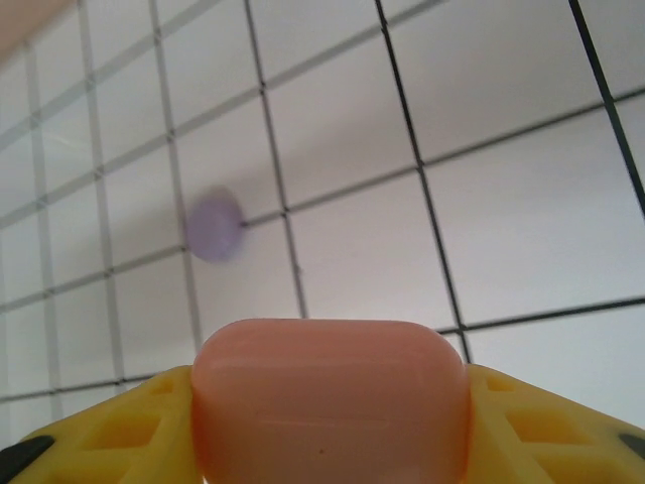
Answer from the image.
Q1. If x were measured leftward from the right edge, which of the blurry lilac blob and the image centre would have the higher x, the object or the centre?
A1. the object

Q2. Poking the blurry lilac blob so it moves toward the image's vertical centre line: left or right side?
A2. left

